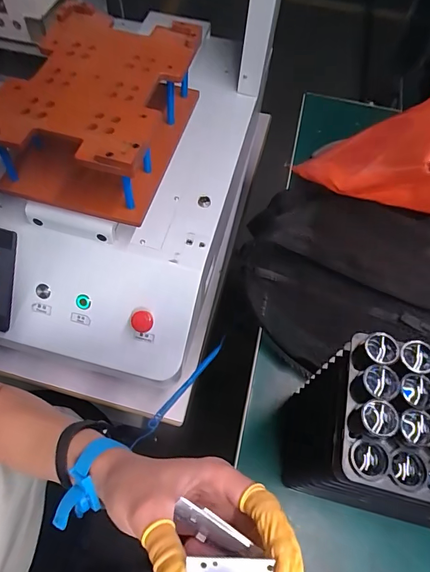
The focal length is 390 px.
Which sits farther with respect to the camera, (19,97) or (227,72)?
(227,72)

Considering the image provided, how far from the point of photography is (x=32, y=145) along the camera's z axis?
511 mm

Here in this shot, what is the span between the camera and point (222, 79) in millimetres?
740

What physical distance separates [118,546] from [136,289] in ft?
1.079

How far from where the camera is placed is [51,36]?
1.736 ft

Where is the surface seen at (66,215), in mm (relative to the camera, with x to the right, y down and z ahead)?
(-190, -90, 497)

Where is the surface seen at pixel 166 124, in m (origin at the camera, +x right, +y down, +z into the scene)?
(-0.070, -0.229, 0.568)

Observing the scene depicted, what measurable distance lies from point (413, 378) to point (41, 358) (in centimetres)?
53.6

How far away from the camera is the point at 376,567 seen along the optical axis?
34.7cm

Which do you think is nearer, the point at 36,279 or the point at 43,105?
the point at 43,105

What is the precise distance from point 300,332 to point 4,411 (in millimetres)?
318

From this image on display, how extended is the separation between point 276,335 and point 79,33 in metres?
0.463

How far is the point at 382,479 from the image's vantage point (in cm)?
23.7

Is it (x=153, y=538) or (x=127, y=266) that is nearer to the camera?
(x=153, y=538)

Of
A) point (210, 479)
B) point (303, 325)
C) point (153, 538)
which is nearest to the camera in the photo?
point (153, 538)

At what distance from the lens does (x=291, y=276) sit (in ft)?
1.557

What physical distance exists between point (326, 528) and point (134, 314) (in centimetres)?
32.1

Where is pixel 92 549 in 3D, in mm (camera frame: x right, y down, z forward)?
(-152, 329, 459)

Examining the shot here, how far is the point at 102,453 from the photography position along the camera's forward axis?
11.24 inches

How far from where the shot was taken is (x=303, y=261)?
0.473m

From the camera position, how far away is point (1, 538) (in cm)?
39.7

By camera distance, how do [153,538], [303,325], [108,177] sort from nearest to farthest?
1. [153,538]
2. [303,325]
3. [108,177]

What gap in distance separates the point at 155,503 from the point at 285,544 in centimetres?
8.0
